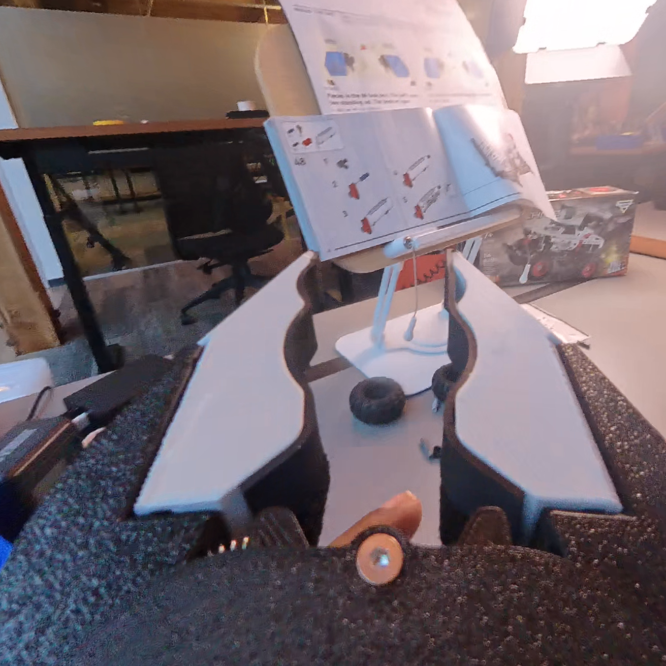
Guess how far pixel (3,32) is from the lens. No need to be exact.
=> Its depth is about 287 cm.
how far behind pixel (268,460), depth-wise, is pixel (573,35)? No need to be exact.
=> 54 cm farther.
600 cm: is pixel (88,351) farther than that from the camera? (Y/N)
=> N
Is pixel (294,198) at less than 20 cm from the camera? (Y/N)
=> N
